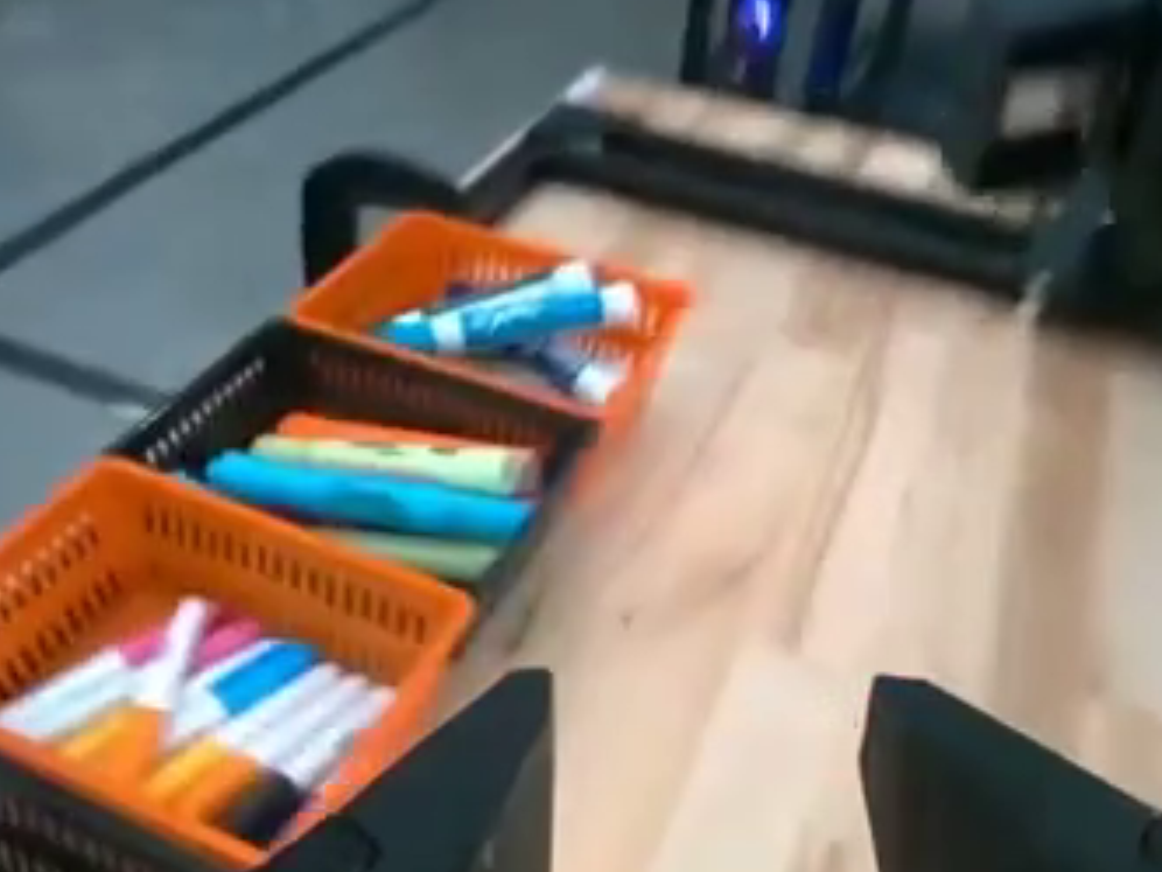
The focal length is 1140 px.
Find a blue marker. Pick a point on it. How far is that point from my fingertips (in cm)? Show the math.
Where the fingertips would meet: pixel (718, 727), depth ≈ 11.0 cm
Blue marker: pixel (344, 499), depth ≈ 42.4 cm
Forward = object depth − fingertip depth = 42.4 − 11.0 = 31.4 cm
Right of the fingertips ≈ -11.0 cm
Down from the fingertips ≈ -3.0 cm
Straight-line distance = √(forward² + right² + down²) = √(31.4² + (-11.0)² + (-3.0)²) = 33.4 cm
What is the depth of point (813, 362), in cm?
59.9
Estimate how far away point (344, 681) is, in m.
0.398
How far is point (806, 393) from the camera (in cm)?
57.8
